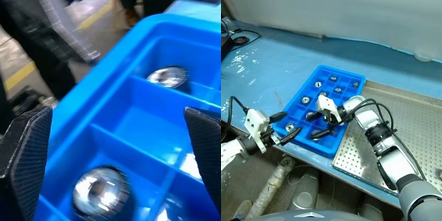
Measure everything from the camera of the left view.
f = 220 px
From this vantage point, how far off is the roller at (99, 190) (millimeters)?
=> 127
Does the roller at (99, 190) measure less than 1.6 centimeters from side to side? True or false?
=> false
